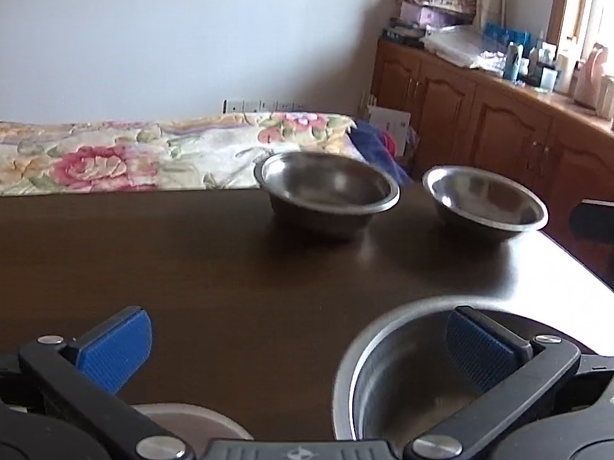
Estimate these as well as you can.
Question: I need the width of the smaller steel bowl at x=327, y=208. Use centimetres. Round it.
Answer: Something like 12 centimetres.

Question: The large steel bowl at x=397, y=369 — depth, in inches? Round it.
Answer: It's about 9 inches away.

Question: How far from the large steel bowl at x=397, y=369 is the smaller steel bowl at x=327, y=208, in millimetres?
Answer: 170 millimetres

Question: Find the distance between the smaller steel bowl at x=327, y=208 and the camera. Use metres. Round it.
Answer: 0.37 metres.

